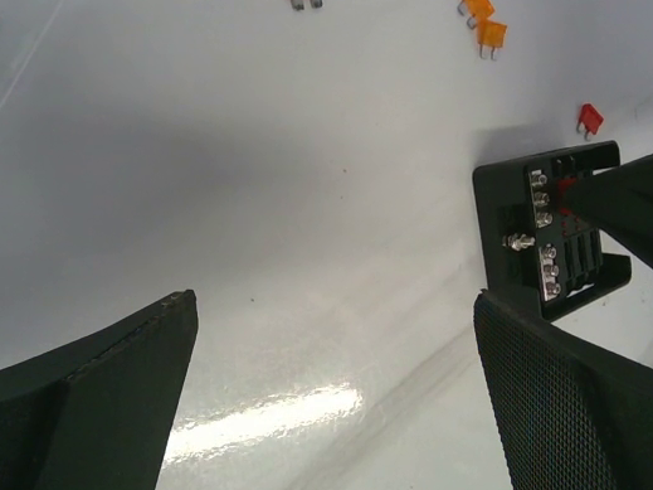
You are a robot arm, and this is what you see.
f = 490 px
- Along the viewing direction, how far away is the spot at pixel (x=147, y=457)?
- 0.114 m.
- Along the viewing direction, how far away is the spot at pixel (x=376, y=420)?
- 0.239 m.
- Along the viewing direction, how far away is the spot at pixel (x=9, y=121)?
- 0.161 m.
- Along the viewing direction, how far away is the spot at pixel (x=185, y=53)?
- 0.187 m.
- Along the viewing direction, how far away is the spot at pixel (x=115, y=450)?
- 0.097 m.
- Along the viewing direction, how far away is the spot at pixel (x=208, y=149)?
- 0.193 m.
